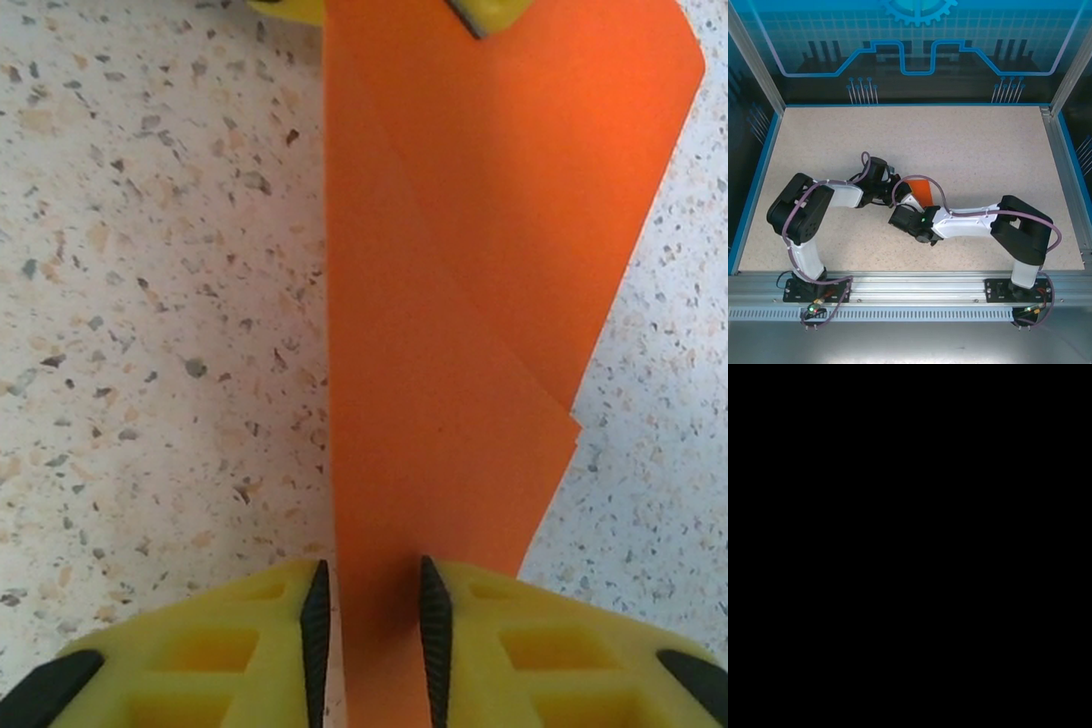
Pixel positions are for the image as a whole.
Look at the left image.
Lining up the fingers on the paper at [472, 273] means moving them 2.0 centimetres to the right and 3.5 centimetres up.
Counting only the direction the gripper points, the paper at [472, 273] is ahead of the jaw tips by 5.3 centimetres.
